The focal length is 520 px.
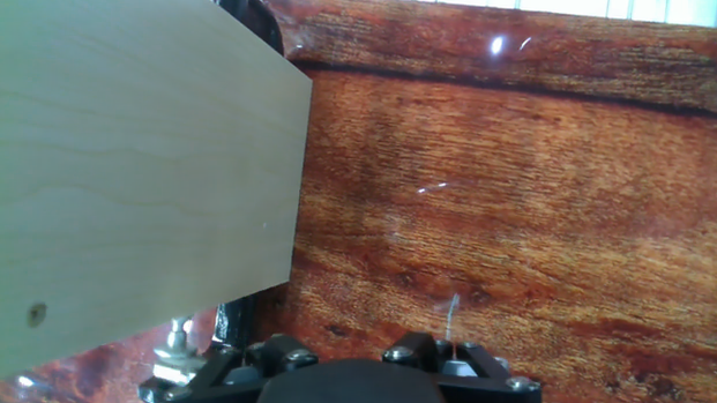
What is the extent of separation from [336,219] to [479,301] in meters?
0.128

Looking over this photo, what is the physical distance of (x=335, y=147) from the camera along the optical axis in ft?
1.392

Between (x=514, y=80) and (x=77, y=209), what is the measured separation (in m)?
0.312

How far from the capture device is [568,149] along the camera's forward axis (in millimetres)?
382

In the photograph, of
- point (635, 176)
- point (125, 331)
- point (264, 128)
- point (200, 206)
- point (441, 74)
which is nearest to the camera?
point (125, 331)

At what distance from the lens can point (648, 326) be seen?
0.366m

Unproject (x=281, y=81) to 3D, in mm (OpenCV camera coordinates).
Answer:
(-55, -85, 367)

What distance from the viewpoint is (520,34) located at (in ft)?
1.288

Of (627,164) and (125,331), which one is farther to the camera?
(627,164)

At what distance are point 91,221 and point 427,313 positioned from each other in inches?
10.45

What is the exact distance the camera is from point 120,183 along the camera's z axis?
21.5cm

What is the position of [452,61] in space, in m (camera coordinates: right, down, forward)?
(0.073, -0.108, 0.404)

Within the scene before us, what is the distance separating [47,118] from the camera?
0.578 ft

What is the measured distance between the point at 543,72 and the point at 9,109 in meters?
0.340

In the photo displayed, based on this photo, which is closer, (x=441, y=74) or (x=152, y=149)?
(x=152, y=149)

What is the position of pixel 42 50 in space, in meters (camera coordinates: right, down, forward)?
(-0.103, -0.049, 0.171)

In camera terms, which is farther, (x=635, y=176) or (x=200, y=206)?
(x=635, y=176)

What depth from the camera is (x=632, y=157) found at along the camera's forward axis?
372 mm

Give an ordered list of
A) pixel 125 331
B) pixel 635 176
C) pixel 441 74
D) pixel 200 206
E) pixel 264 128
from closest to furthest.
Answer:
pixel 125 331 < pixel 200 206 < pixel 264 128 < pixel 635 176 < pixel 441 74

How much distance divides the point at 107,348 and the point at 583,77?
0.454 meters

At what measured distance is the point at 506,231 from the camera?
1.281 ft

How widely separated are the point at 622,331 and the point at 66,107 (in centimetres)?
36.5

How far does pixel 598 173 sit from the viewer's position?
37.7 centimetres
